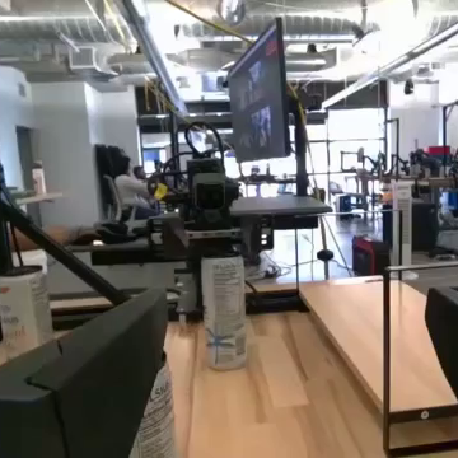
Seen from the wrist camera, the can at (222, 269) is offset from the fingertips by 6.5cm left.
Ignoring sideways offset, the can at (222, 269) is ahead of the fingertips along the gripper's pointing direction by 39.5cm.
